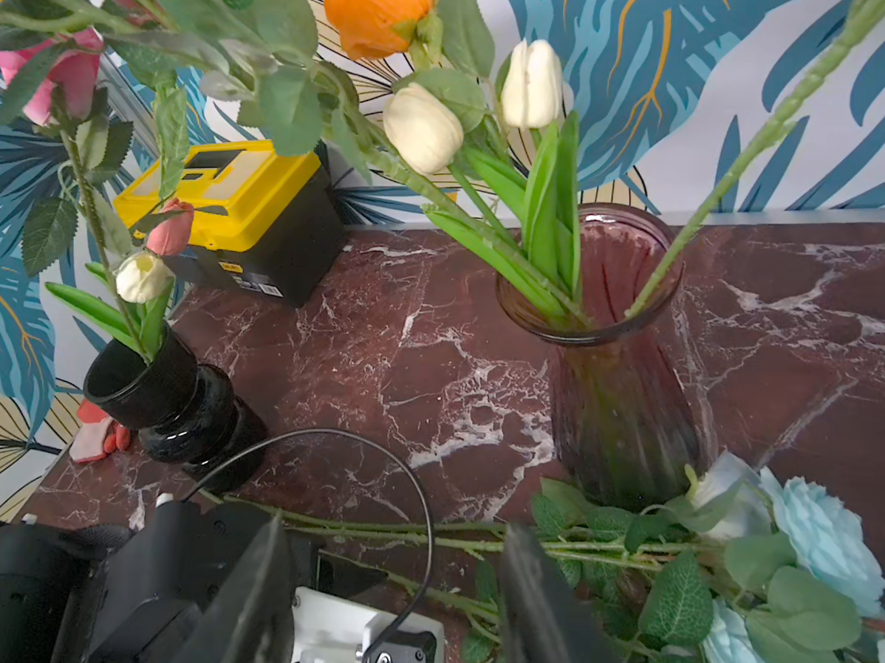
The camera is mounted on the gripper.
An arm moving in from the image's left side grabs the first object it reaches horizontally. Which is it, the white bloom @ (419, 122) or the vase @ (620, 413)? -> the white bloom
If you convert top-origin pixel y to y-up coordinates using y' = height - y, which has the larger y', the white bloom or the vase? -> the white bloom
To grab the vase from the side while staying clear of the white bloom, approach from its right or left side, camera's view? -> right
